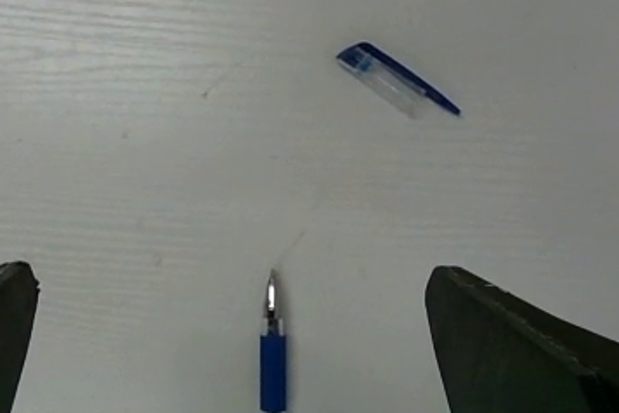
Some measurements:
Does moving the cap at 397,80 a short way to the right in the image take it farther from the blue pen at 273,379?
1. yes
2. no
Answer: 1.
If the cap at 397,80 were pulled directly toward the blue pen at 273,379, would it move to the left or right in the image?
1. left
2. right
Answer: 1.
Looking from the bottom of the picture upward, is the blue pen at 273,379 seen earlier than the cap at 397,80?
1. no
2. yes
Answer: 2.
